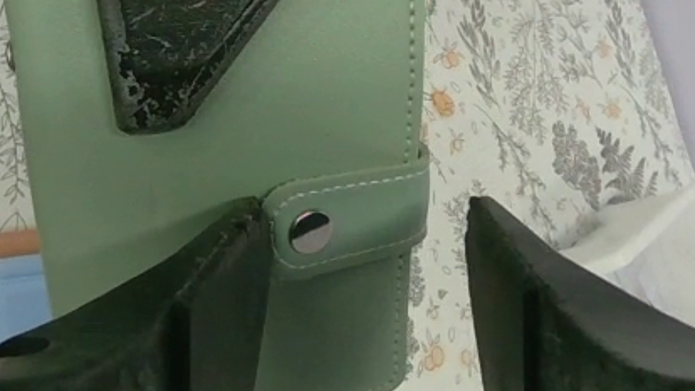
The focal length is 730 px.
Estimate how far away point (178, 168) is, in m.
0.140
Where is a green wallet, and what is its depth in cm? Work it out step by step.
Position in the image: (297, 140)
Endpoints: (32, 197), (426, 189)
Size in pixels = sqrt((426 - 32)^2 + (197 - 189)^2) = 394 px
True size: about 7.8 cm
Distance from the camera = focal length * true size / size in pixels = 730 * 7.8 / 394 = 14.5 cm
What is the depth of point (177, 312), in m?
0.087
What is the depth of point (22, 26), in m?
0.127
